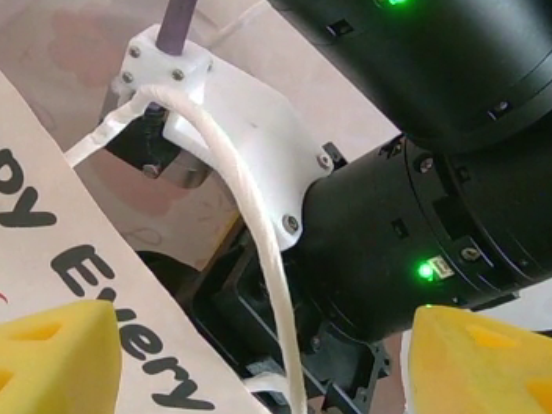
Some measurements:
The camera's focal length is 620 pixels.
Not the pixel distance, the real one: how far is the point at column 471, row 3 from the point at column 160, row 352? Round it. Looks like 13 centimeters.
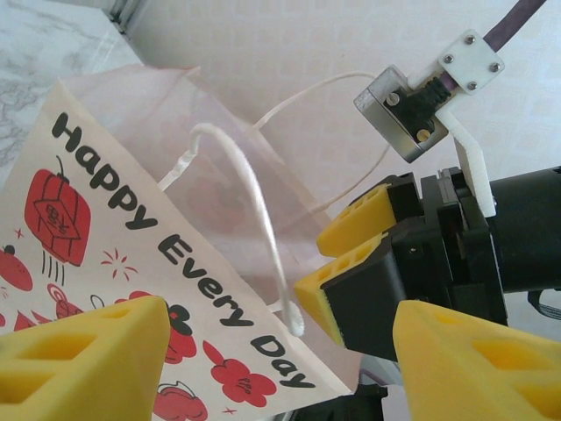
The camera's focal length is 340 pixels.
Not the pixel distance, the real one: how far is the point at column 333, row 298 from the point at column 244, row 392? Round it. Looks like 10 centimeters.
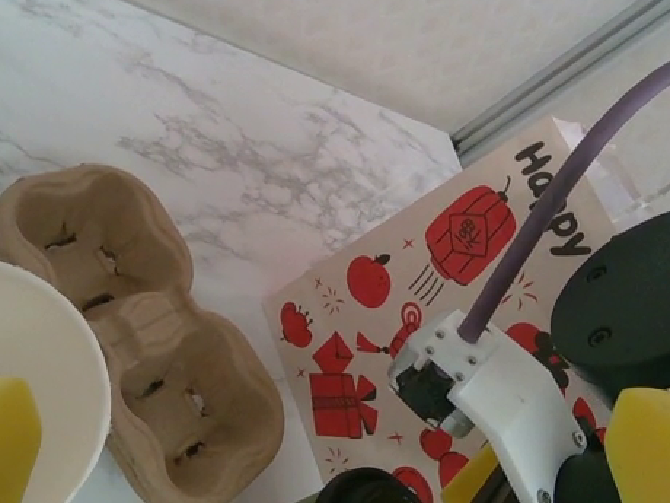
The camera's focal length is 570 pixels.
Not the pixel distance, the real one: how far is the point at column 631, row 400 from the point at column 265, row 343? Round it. Looks like 38 centimeters.
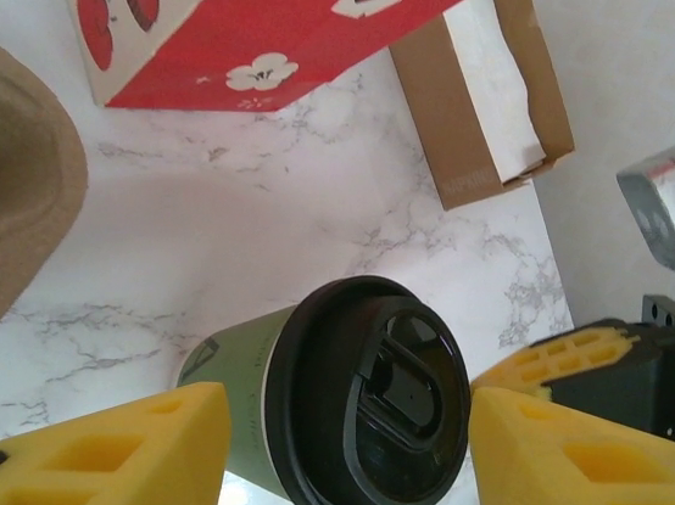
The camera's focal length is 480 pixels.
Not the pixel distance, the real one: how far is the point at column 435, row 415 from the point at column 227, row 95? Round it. Looks like 19 centimeters.
